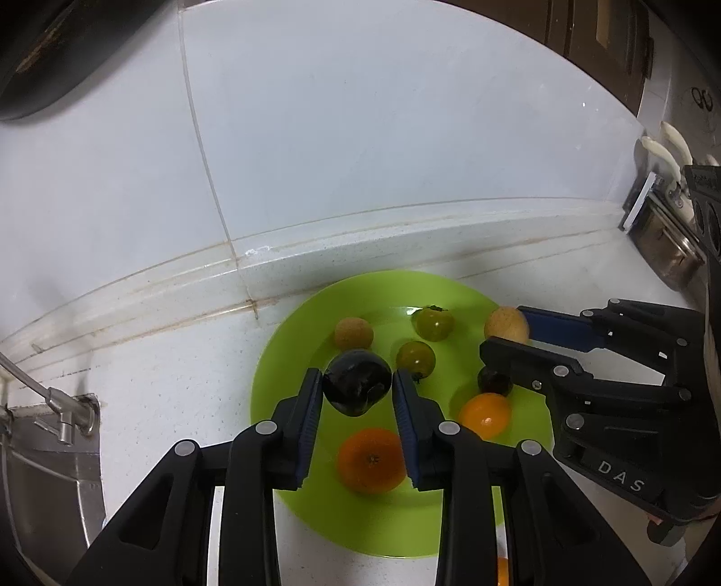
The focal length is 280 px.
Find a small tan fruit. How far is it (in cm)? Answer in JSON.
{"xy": [354, 332], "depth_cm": 19.4}
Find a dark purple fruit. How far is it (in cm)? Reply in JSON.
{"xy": [357, 382], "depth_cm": 10.7}
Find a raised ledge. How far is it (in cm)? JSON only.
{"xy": [361, 244], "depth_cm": 23.2}
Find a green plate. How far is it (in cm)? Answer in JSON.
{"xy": [280, 383], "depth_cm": 17.7}
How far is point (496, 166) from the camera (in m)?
0.22
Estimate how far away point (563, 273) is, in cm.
27.9
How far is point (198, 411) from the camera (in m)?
0.18
